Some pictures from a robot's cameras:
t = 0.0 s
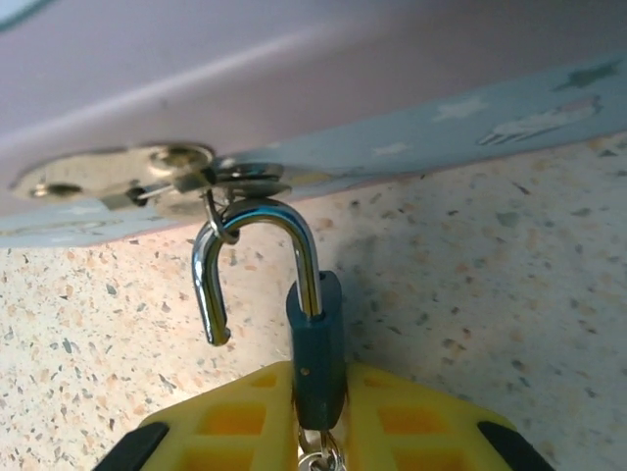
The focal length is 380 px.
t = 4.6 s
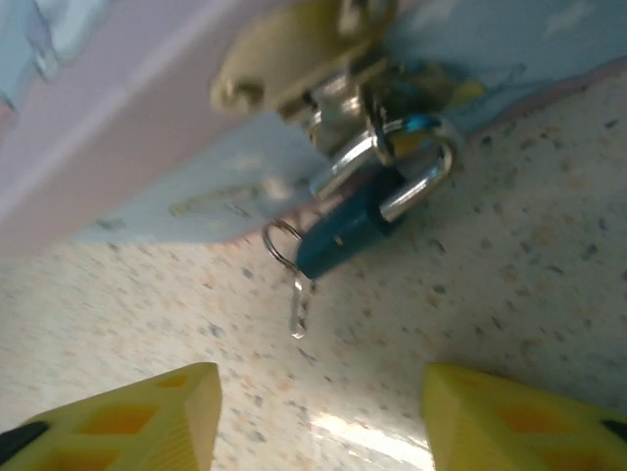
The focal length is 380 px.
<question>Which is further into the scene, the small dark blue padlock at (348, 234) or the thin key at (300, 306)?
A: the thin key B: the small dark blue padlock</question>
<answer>A</answer>
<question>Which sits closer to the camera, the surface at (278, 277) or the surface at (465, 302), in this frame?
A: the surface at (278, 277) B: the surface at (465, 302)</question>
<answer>B</answer>
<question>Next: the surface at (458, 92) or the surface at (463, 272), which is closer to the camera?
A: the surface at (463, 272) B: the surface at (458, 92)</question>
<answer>B</answer>
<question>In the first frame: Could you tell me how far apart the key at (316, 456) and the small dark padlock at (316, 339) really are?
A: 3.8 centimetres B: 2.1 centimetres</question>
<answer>A</answer>
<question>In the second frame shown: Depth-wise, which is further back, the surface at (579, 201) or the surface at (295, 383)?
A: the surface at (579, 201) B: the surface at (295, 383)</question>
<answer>B</answer>
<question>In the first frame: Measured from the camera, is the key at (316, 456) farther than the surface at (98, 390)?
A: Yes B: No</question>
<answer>B</answer>
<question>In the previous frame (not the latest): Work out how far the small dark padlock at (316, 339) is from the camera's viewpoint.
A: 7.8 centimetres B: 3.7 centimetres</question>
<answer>A</answer>
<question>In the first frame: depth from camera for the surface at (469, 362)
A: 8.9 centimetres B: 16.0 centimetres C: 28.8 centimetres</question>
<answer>A</answer>
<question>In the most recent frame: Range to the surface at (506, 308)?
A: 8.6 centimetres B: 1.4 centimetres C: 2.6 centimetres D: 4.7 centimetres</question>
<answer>A</answer>
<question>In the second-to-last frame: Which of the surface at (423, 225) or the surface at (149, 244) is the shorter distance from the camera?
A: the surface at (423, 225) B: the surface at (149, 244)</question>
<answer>A</answer>
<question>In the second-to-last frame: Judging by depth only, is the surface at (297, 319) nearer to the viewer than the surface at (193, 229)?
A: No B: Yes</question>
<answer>B</answer>
